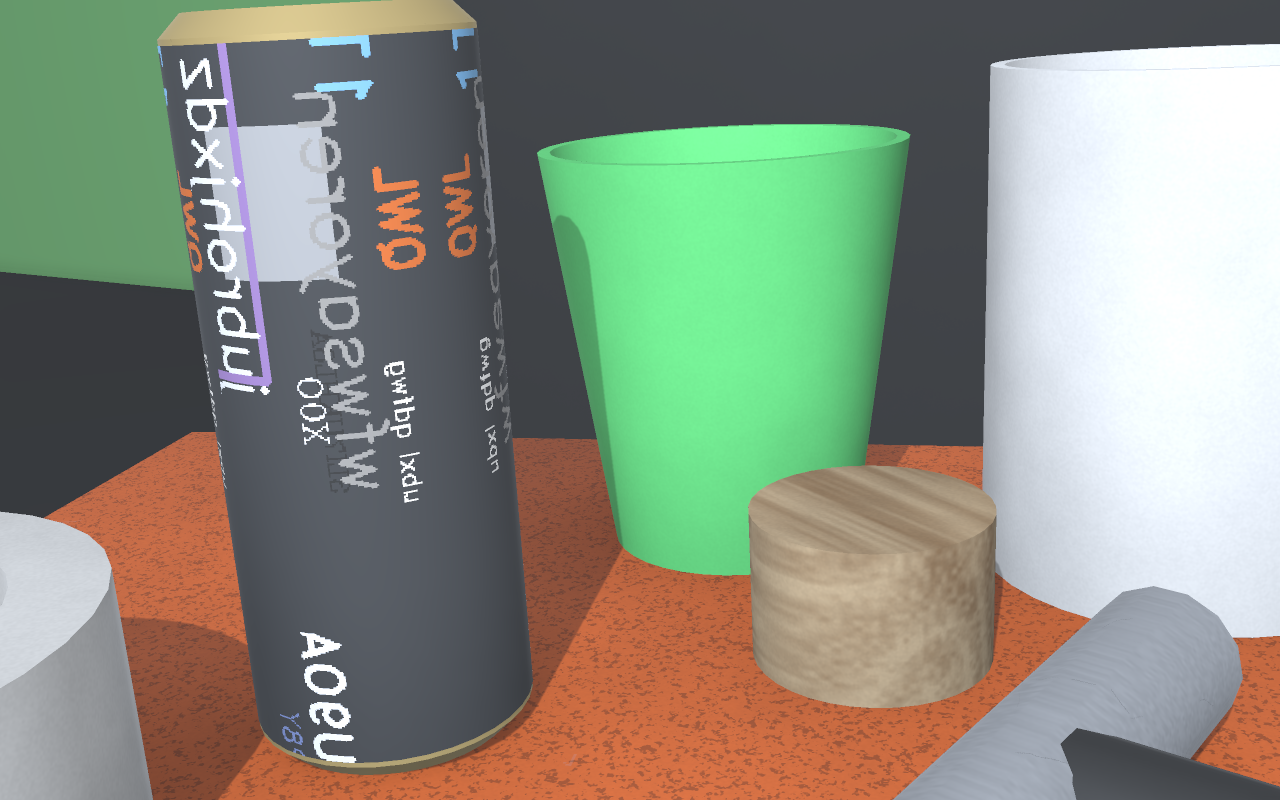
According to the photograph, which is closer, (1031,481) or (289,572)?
(289,572)

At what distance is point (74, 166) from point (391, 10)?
4.531m

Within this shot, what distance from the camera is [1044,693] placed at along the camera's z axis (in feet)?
0.674

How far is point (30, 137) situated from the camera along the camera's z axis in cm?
440.1

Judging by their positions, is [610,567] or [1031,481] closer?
[1031,481]

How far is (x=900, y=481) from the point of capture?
0.283m

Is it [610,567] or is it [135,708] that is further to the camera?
[610,567]

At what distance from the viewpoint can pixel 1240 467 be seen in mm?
265

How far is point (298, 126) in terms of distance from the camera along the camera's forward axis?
0.206 metres

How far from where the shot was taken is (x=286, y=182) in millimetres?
209

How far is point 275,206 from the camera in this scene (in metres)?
0.210

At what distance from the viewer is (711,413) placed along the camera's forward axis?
0.302 m

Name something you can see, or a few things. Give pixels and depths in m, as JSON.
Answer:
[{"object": "cylinder", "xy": [873, 585], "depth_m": 0.249}]

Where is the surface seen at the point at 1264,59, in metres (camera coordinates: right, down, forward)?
(0.148, -0.081, 0.317)

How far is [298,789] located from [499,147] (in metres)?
0.515

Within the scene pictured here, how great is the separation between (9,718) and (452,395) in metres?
0.083

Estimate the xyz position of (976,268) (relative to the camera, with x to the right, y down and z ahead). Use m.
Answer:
(0.170, -0.066, 0.675)

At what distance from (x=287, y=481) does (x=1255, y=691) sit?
0.602 feet
